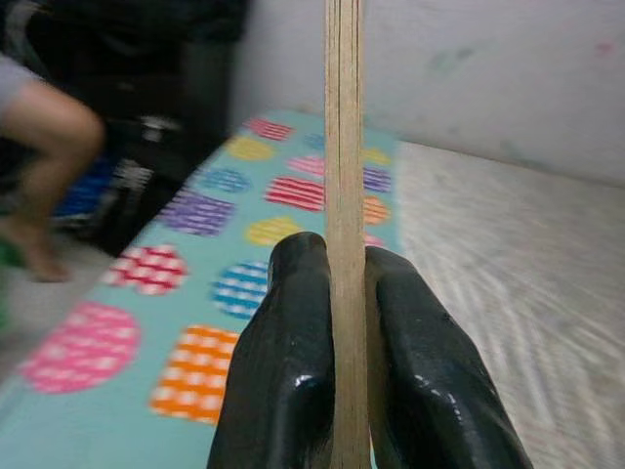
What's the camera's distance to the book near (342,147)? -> About 9.0cm.
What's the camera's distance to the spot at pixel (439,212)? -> About 95.9cm.
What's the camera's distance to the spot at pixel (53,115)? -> About 87.1cm.
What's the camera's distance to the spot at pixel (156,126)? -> About 112.6cm.
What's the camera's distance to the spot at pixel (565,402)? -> About 54.1cm.
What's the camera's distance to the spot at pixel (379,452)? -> About 7.0cm.
